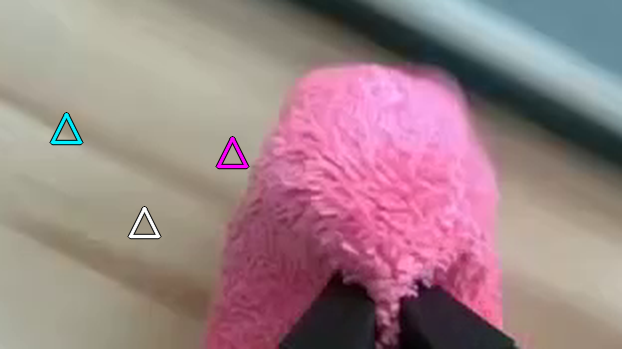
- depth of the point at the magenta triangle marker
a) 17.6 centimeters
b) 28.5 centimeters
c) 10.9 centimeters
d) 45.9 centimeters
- b
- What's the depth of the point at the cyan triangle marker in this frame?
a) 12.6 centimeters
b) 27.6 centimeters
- b
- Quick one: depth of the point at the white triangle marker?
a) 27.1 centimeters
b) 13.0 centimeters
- a
